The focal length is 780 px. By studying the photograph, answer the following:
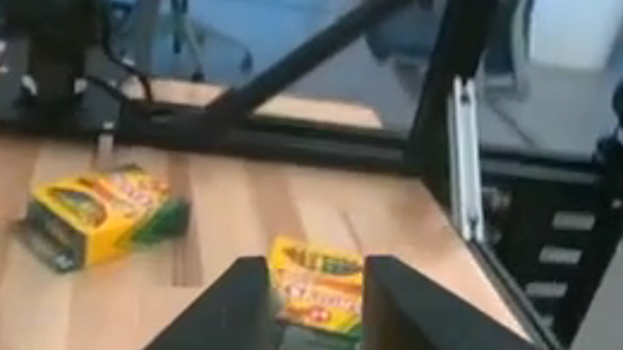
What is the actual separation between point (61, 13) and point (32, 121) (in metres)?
0.102

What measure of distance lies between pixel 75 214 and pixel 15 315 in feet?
0.291

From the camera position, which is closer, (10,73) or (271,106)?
(10,73)

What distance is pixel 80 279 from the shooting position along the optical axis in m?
0.505

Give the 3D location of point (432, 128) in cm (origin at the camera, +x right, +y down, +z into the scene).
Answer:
(11.4, -4.5, 75.3)

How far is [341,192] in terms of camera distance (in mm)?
713

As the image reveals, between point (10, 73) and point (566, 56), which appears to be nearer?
point (10, 73)

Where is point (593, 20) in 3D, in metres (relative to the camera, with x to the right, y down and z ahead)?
(1.430, -0.792, 4.057)

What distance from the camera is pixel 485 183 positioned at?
2.592 ft

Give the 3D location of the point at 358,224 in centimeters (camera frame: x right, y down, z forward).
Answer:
(3.8, 4.1, 66.6)

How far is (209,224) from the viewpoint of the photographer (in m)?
0.609

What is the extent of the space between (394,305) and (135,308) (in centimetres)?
42.4

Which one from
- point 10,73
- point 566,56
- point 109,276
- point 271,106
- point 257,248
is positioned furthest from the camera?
point 566,56

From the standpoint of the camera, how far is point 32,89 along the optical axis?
667 millimetres

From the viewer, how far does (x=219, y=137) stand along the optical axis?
724 millimetres

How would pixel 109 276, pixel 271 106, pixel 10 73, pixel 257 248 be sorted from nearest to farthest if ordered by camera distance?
pixel 109 276 → pixel 257 248 → pixel 10 73 → pixel 271 106

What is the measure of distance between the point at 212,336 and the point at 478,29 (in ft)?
2.217

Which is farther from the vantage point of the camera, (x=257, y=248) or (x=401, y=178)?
(x=401, y=178)

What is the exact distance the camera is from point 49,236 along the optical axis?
0.525m

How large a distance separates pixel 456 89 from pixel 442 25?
0.203 feet

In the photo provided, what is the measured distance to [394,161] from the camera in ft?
2.524

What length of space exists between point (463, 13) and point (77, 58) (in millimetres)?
349

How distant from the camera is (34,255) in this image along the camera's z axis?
515mm
